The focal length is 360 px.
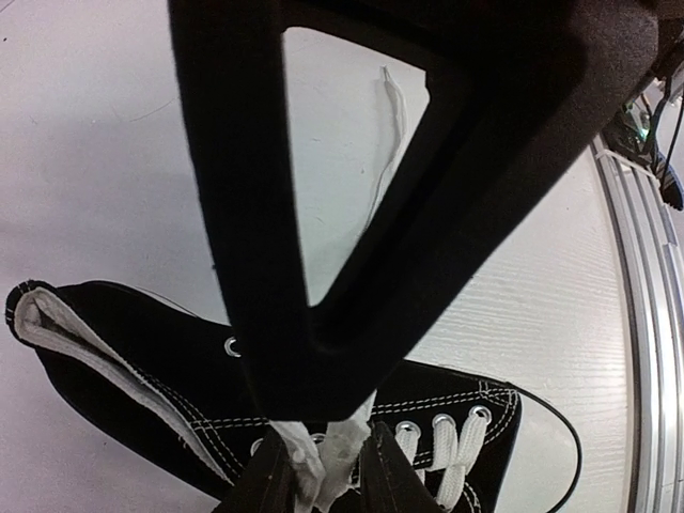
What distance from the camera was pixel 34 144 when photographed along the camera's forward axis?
0.187m

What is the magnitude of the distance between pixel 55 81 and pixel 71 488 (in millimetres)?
288

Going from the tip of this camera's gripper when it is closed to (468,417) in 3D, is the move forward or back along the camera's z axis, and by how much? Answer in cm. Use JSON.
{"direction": "forward", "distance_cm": 3.2}

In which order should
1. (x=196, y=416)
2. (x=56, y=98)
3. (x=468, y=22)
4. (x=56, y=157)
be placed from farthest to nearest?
(x=56, y=98), (x=56, y=157), (x=196, y=416), (x=468, y=22)

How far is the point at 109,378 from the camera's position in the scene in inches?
4.00

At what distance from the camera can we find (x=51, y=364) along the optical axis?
0.110m

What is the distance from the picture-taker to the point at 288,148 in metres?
0.034

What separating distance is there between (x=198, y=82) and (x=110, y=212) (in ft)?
0.614

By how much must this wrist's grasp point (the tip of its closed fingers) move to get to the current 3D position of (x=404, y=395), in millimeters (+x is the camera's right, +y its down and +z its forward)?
(27, 4, 37)

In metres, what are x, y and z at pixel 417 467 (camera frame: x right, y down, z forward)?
(0.029, 0.074, 0.107)

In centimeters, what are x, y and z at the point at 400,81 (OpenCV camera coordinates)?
(5.3, -13.3, 26.5)

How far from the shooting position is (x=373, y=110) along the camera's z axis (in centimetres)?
24.4

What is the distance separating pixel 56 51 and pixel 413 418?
0.387 metres

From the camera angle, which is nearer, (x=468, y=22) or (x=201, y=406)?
(x=468, y=22)

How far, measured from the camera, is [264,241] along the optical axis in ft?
0.126

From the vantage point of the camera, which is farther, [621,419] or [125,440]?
[621,419]

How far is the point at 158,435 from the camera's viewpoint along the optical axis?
107 mm

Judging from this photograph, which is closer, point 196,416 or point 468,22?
point 468,22

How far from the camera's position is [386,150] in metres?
0.229

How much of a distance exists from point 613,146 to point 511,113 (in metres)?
0.359

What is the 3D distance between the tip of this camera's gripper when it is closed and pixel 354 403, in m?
0.048

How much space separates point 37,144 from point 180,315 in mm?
184

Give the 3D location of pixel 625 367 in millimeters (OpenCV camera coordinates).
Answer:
(207, 83, 191)

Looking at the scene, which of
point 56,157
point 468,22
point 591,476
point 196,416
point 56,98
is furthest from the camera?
point 56,98

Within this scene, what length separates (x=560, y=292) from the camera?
0.677 feet

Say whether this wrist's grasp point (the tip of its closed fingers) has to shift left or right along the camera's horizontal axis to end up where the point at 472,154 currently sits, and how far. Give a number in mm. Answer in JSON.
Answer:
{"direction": "right", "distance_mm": 17}

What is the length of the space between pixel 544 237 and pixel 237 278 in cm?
24.1
